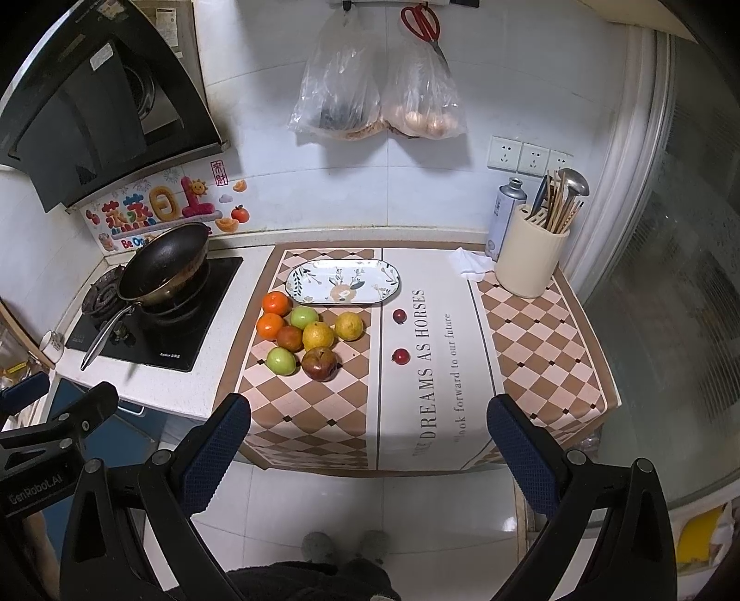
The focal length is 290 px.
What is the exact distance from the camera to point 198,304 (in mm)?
670

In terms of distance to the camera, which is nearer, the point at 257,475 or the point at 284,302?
the point at 284,302

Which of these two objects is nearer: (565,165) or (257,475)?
(565,165)

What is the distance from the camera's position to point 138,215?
2.386ft

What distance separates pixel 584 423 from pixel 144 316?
3.878 feet

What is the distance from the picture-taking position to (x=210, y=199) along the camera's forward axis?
0.717m

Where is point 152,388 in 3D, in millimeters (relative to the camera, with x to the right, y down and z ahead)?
(-505, 173, 511)

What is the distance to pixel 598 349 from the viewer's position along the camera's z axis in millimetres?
542

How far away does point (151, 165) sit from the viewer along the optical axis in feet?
1.700

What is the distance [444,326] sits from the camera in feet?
2.007

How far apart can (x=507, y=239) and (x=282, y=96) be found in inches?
25.57

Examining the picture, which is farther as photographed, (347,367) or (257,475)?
(257,475)

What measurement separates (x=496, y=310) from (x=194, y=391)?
710 millimetres

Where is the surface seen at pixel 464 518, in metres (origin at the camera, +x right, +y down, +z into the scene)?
(0.399, 0.849, 0.920)

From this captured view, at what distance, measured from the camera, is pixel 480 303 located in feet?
2.147

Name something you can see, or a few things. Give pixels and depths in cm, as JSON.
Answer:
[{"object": "utensil crock", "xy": [530, 261], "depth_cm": 58.8}]

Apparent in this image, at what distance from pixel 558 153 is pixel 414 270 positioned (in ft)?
1.765

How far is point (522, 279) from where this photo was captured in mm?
631
